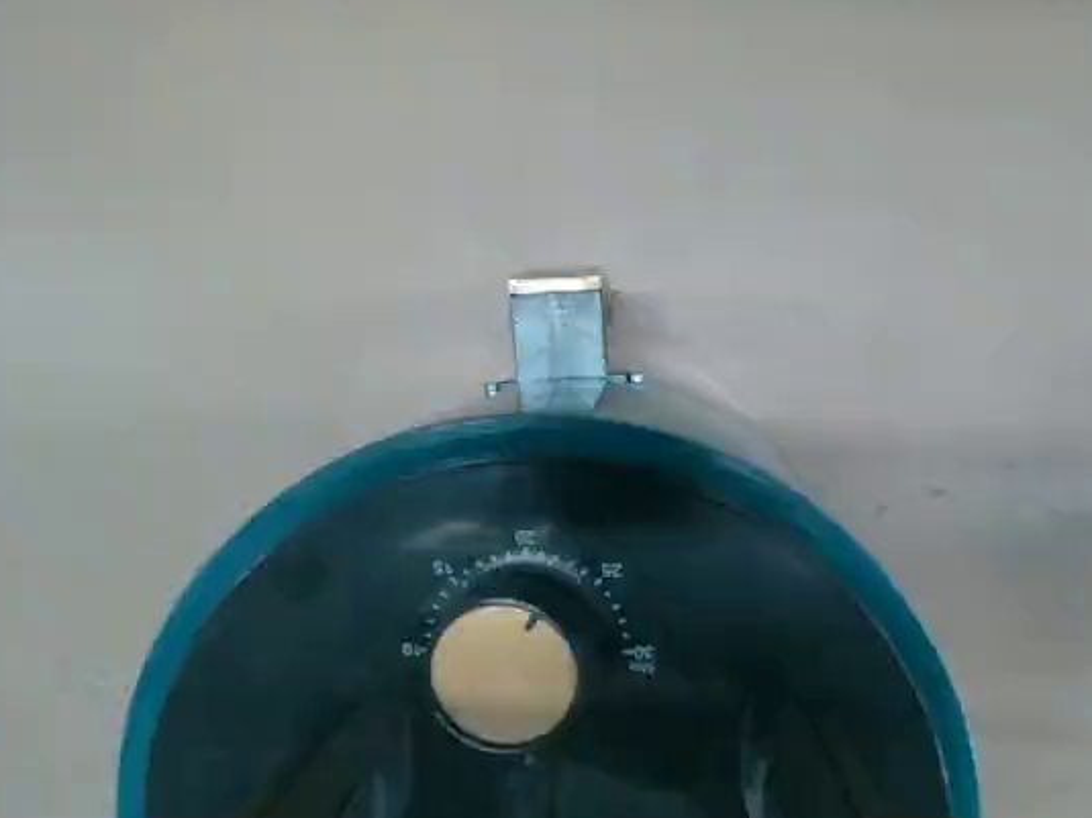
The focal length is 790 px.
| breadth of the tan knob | 2.9 centimetres. |
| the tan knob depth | 16.1 centimetres. |
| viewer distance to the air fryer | 18.0 centimetres. |
